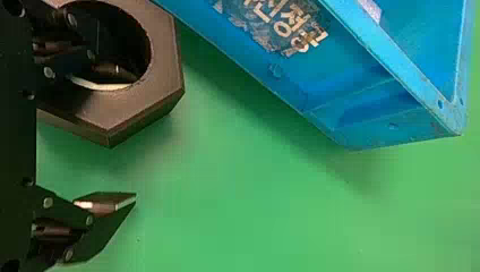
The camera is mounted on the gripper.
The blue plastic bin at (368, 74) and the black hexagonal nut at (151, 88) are 15.0 cm apart.
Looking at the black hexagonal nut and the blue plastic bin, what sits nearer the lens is the black hexagonal nut.
